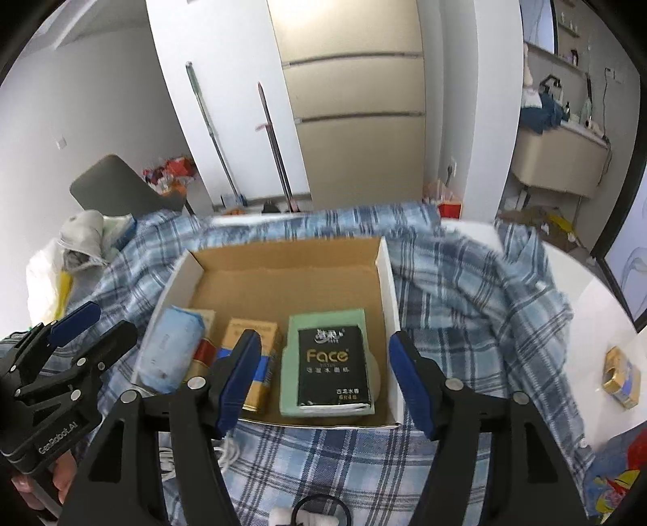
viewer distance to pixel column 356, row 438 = 166 millimetres
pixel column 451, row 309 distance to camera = 229 millimetres
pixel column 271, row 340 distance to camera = 213 millimetres
